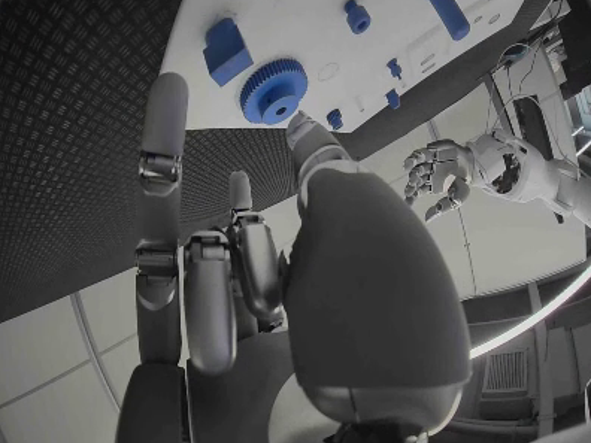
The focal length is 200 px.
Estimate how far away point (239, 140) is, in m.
0.235
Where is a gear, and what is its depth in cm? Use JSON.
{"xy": [272, 91], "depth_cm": 14.3}
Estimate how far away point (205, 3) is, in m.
0.073
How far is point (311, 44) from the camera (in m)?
0.130
